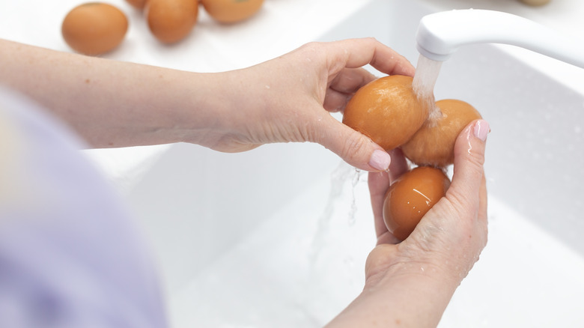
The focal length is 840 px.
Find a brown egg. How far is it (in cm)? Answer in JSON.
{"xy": [386, 111], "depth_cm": 54.4}
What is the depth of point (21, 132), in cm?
31.2
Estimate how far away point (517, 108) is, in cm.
75.6
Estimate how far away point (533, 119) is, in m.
0.746
